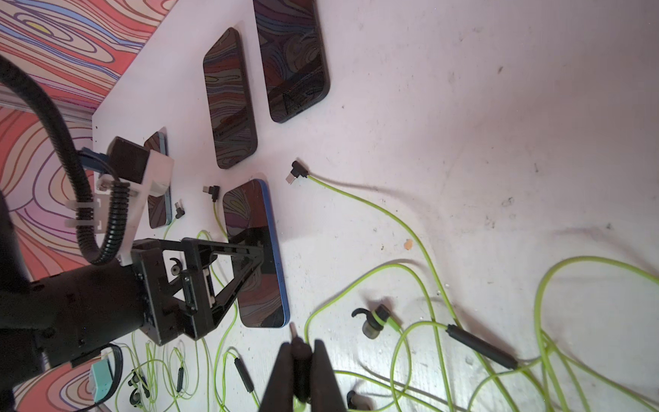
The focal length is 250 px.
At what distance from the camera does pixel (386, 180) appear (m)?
Roughly 0.209 meters.
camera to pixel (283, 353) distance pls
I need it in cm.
The camera is 8.1 centimeters from pixel (283, 353).
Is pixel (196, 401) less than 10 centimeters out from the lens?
No.
